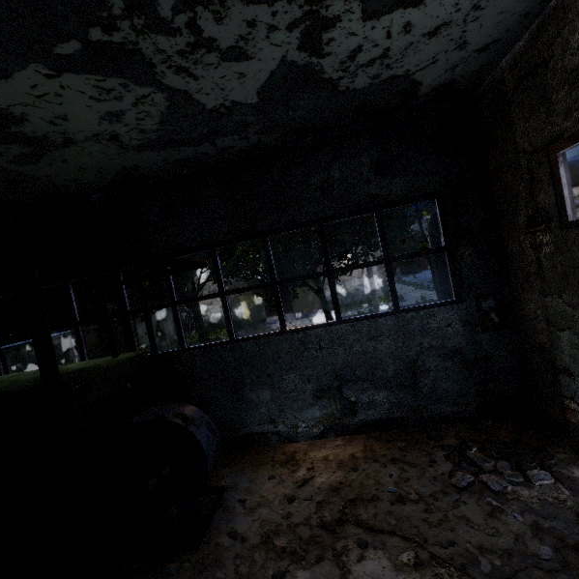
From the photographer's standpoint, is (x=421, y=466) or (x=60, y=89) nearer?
(x=60, y=89)

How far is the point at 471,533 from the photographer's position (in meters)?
4.28

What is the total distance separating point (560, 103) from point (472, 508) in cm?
606

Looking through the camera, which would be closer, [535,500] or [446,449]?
[535,500]

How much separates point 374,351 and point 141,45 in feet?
21.7

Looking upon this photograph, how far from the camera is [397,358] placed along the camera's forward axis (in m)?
7.01

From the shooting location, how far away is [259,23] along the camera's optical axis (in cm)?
358

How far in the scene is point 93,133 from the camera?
200 inches

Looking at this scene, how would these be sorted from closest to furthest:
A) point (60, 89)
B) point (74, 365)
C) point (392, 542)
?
point (60, 89) → point (392, 542) → point (74, 365)

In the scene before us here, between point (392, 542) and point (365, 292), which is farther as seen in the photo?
point (365, 292)

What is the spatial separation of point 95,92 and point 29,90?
73cm

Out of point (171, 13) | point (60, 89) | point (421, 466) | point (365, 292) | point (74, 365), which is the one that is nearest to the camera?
point (171, 13)

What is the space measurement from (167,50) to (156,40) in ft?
0.64

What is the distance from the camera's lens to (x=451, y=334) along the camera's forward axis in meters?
6.82

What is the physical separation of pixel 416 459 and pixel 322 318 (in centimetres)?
1999

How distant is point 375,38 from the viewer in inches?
166

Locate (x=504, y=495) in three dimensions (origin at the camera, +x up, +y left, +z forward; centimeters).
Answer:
(-315, -328, 478)

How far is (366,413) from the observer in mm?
7189

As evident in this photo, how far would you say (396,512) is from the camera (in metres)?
4.86

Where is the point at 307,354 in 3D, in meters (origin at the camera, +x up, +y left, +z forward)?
(-1.52, -0.44, 7.28)

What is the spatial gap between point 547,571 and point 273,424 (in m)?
5.14

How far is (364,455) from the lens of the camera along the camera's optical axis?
6430 millimetres

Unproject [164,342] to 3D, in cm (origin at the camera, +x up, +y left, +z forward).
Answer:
(-437, 1017, 2532)
